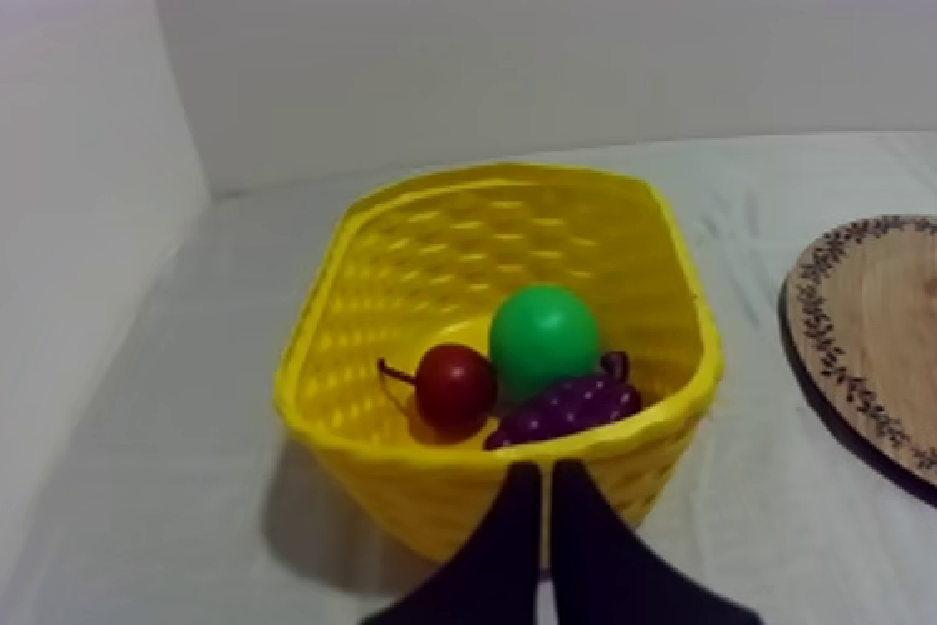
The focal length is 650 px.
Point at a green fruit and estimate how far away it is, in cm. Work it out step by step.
Position in the image: (542, 338)
Endpoints: (491, 358), (592, 314)
Size in pixels = √((592 − 491)² + (358 − 314)²) = 110 px
True size ≈ 6.4 cm
Distance from the camera = focal length × true size / size in pixels = 650 × 6.4 / 110 = 37.8 cm
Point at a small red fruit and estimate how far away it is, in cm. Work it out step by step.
Position in the image: (454, 384)
Endpoints: (417, 405), (479, 352)
Size in pixels = √((479 − 417)² + (405 − 352)²) = 82 px
True size ≈ 4.8 cm
Distance from the camera = focal length × true size / size in pixels = 650 × 4.8 / 82 = 38.0 cm
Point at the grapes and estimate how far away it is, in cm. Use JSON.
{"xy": [565, 408], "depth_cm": 31.9}
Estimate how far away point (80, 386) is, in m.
0.43
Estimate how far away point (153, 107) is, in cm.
58.0
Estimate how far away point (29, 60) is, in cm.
37.0
